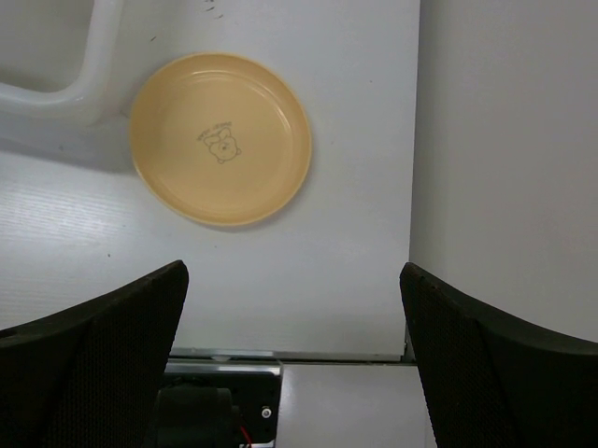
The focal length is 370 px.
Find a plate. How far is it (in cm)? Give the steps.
Position in the image: (220, 135)
Endpoints: (130, 139), (310, 139)
Size in the image = 310 - 130 = 180 px
True size ≈ 19.8 cm
Distance = focal length · true size / size in the image = 370 · 19.8 / 180 = 40.7 cm
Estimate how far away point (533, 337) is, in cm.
7.4
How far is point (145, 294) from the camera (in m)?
0.110
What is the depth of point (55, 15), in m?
0.382
